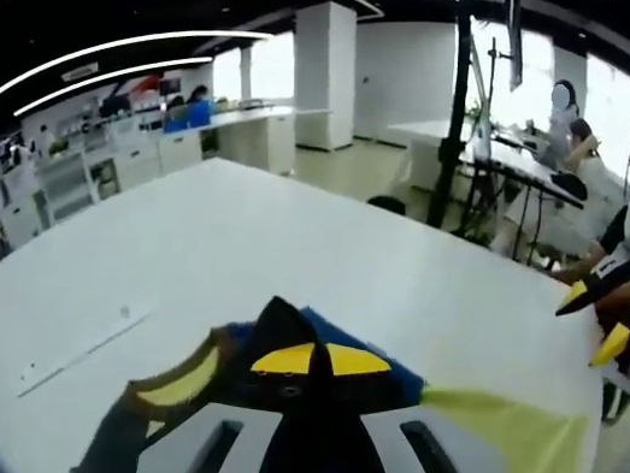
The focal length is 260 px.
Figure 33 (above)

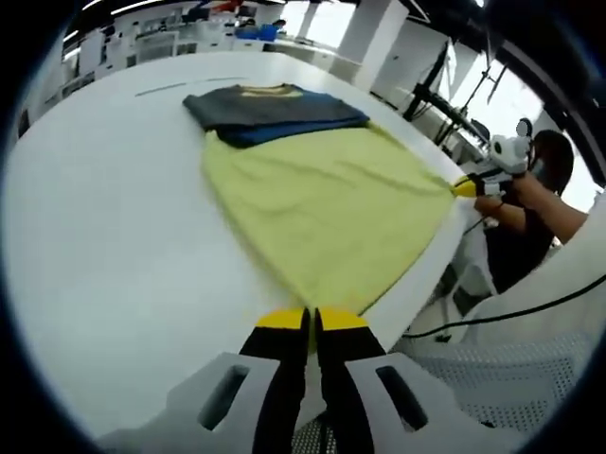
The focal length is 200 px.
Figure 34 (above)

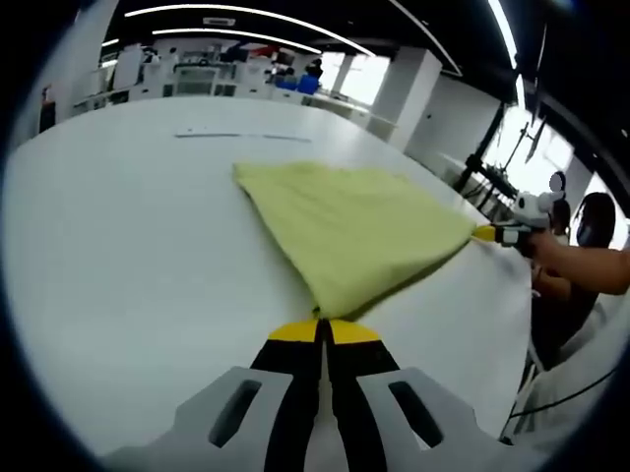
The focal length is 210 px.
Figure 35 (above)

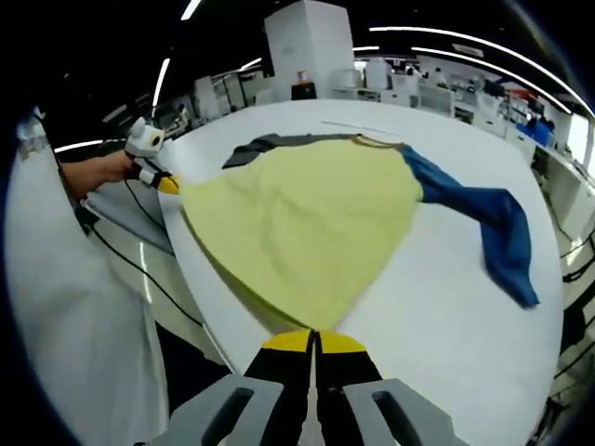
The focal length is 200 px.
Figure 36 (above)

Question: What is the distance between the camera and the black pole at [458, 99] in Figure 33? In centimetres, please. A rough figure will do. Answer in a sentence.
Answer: The camera's distance to the black pole at [458, 99] in Figure 33 comes out to 46 centimetres.

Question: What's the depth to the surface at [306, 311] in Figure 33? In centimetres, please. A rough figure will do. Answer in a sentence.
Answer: The camera is separated from the surface at [306, 311] in Figure 33 by 28 centimetres.

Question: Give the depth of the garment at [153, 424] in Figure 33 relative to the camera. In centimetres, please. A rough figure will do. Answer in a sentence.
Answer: The distance between the lens and the garment at [153, 424] in Figure 33 is 15 centimetres.

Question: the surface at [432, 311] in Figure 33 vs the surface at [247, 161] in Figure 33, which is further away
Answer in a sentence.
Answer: Ranking the surface at [432, 311] in Figure 33 and the surface at [247, 161] in Figure 33 by depth, the farther comes out as the surface at [247, 161] in Figure 33.

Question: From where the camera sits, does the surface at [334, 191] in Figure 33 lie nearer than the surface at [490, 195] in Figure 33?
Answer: no

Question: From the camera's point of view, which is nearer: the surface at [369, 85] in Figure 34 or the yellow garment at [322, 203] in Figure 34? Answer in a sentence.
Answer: Measured from the camera, the closer of the surface at [369, 85] in Figure 34 and the yellow garment at [322, 203] in Figure 34 is the yellow garment at [322, 203] in Figure 34.

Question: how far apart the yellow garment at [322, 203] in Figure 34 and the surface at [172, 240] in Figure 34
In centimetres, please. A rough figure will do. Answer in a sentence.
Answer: The straight-line distance between the yellow garment at [322, 203] in Figure 34 and the surface at [172, 240] in Figure 34 is 14 centimetres.

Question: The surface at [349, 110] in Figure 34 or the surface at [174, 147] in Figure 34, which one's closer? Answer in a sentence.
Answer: Comparing the surface at [174, 147] in Figure 34 with the surface at [349, 110] in Figure 34, the nearer to the camera is the surface at [174, 147] in Figure 34.

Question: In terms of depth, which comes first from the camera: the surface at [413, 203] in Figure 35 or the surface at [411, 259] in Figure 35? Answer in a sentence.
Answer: Between the surface at [413, 203] in Figure 35 and the surface at [411, 259] in Figure 35, the one closer to the camera is the surface at [411, 259] in Figure 35.

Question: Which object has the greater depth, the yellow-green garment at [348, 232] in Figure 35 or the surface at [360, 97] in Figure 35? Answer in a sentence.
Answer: Between the yellow-green garment at [348, 232] in Figure 35 and the surface at [360, 97] in Figure 35, the one lying at greater depth is the surface at [360, 97] in Figure 35.

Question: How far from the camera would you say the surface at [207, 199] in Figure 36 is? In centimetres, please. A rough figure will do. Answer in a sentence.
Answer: The distance from the camera to the surface at [207, 199] in Figure 36 is 33 centimetres.

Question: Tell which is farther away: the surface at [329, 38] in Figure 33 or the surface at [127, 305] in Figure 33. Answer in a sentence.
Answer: Between the surface at [329, 38] in Figure 33 and the surface at [127, 305] in Figure 33, the greater distance from the camera belongs to the surface at [329, 38] in Figure 33.

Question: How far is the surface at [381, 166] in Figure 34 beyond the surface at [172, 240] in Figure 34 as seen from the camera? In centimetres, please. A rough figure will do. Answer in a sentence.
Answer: Compared with the surface at [172, 240] in Figure 34, the surface at [381, 166] in Figure 34 is farther from the lens by 14 centimetres.

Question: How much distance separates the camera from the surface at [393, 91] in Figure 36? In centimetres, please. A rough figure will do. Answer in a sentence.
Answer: The surface at [393, 91] in Figure 36 is at a depth of 171 centimetres.

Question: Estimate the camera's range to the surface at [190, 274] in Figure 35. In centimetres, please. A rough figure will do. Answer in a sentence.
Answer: The surface at [190, 274] in Figure 35 is at a depth of 12 centimetres.

